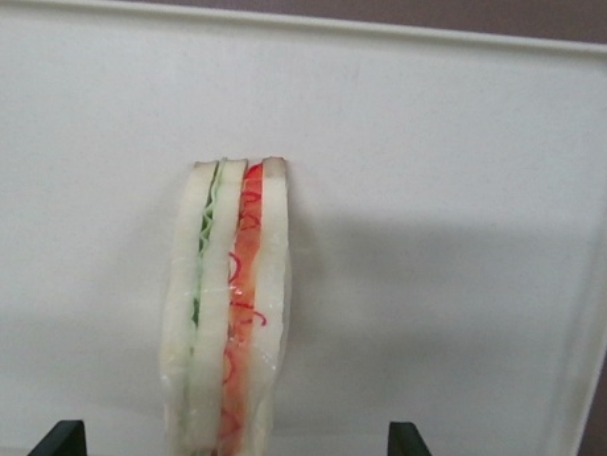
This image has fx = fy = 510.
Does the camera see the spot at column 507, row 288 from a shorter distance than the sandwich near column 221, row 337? no
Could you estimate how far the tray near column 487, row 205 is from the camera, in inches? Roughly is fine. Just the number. 10
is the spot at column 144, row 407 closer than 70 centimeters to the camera yes
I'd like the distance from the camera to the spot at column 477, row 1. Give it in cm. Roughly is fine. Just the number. 25
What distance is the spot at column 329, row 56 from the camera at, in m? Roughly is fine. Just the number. 0.25
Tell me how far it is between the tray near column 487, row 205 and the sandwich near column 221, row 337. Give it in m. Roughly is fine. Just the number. 0.15
